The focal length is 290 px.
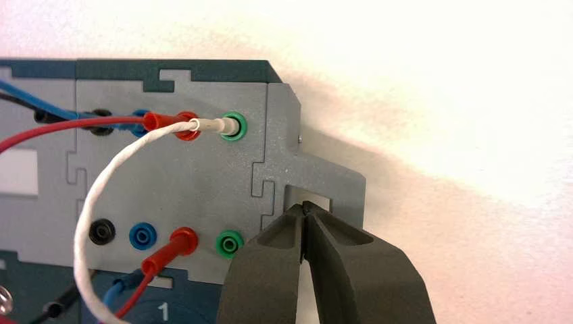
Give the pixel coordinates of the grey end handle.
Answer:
(342, 181)

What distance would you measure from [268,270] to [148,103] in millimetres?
118

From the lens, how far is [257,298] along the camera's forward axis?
69 millimetres

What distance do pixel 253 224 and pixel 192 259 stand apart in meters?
0.038

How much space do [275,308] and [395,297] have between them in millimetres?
30

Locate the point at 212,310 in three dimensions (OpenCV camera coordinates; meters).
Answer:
(-0.038, 0.079, 0.149)

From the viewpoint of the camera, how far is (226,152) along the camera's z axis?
14.7 cm

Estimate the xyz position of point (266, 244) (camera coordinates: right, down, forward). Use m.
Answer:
(-0.006, 0.026, 0.088)

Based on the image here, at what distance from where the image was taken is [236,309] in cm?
6.9

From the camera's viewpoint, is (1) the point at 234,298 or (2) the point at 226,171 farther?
(2) the point at 226,171

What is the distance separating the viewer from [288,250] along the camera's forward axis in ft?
0.275

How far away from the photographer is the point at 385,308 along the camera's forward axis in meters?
0.070

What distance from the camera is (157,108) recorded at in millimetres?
150

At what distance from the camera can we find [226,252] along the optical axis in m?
0.147

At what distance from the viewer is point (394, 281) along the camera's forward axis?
72mm

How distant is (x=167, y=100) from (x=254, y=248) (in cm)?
10.2
